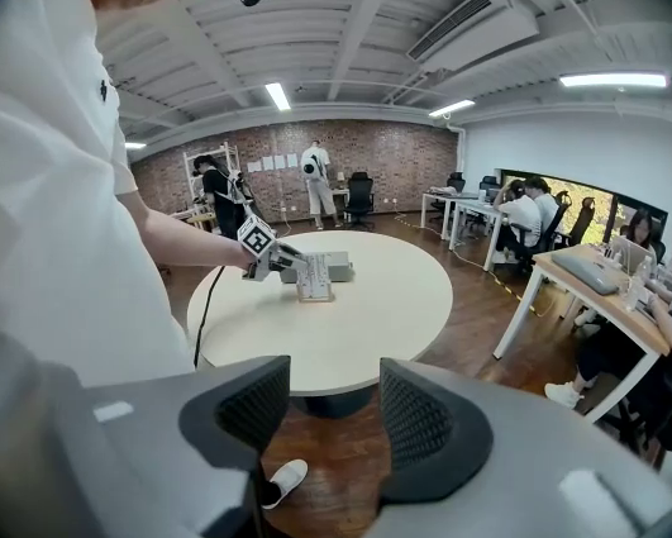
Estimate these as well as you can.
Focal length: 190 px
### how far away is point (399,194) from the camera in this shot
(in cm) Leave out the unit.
432.4

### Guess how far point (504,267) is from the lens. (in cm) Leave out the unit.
198.0

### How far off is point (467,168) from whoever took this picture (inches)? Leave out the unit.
145.4

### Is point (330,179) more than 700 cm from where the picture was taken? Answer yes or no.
No

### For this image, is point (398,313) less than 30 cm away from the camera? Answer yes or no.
No

